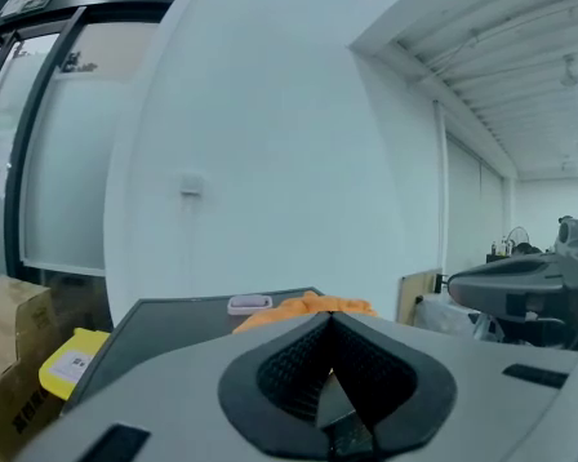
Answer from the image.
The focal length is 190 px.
1. Need depth of the point at column 289, row 103 from the camera. [centimeters]
Relative to the camera, the point at column 289, row 103 sits at a depth of 91.7 centimeters.
2. Which of these two is further from the camera: the point at column 342, row 253, the point at column 484, row 306?
Between the point at column 342, row 253 and the point at column 484, row 306, the greater distance from the camera belongs to the point at column 342, row 253.
3. What's the length of the vector from the point at column 223, row 248 to the point at column 289, row 103? [centimeters]
In the real scene, the point at column 223, row 248 and the point at column 289, row 103 are separated by 79.5 centimeters, point to point.
